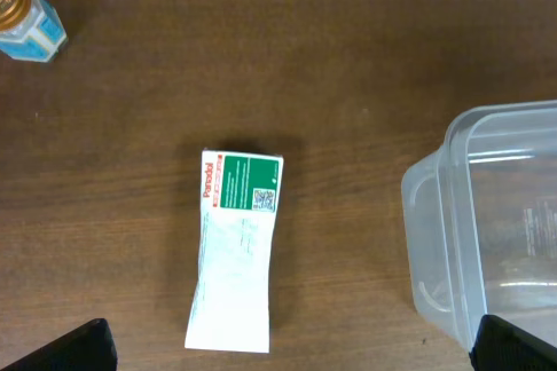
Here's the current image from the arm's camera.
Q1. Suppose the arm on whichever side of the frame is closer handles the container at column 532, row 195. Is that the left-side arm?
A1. no

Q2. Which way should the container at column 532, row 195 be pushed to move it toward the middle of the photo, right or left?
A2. left

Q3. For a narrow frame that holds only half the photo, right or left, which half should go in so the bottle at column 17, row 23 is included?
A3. left

